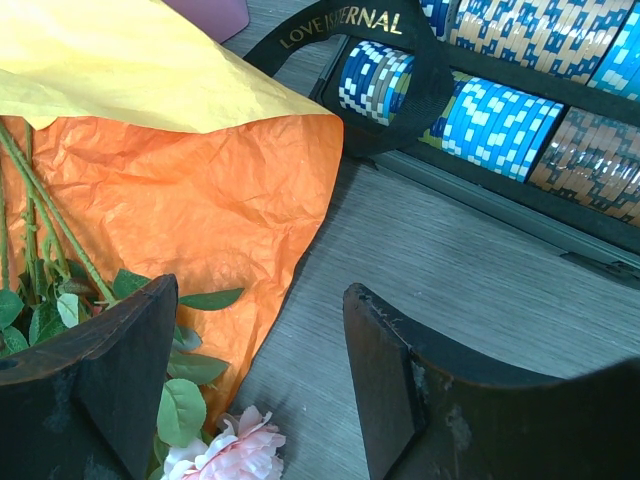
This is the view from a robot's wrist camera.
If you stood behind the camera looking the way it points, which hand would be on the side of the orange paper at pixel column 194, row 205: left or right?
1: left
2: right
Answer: 1
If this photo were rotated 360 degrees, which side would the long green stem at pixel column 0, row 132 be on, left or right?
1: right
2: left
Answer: 2
